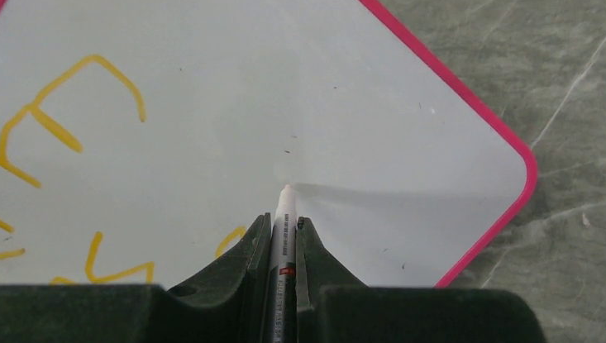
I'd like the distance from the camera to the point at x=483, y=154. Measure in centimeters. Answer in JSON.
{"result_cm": 20.3}

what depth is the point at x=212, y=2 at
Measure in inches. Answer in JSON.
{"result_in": 6.7}

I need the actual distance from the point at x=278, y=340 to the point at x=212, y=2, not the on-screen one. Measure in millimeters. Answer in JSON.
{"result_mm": 154}

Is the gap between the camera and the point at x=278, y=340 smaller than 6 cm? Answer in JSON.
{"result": false}

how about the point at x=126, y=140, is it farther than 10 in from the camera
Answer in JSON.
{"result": false}

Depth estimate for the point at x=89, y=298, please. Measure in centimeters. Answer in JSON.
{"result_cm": 3.2}

